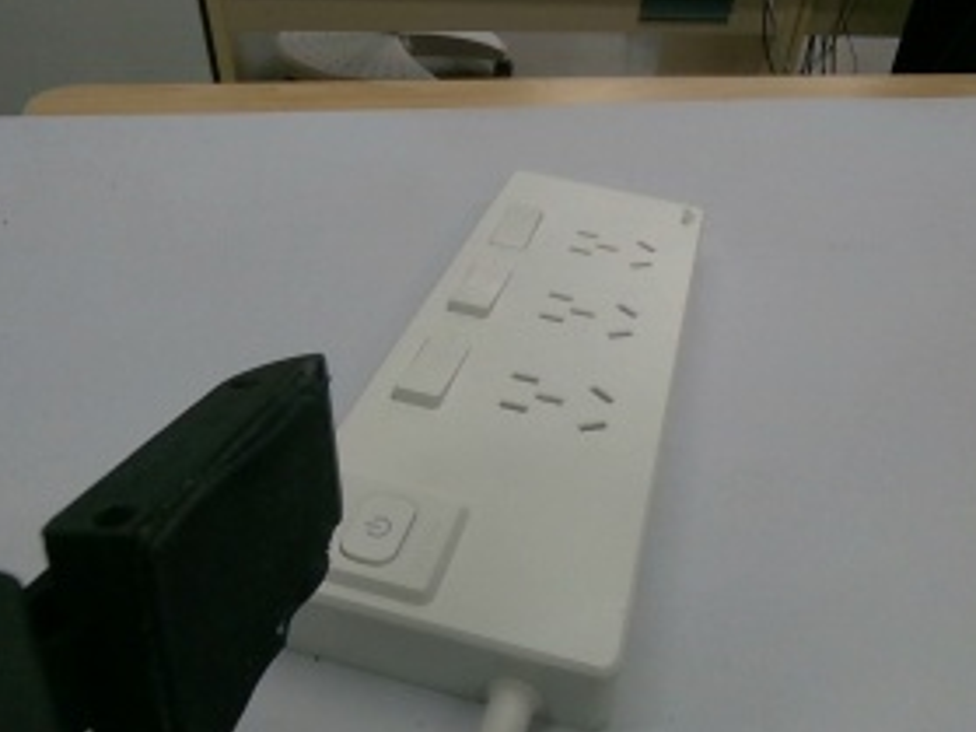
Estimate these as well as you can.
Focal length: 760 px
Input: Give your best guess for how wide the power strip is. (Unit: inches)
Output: 3.3
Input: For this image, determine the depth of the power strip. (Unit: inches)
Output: 8.7
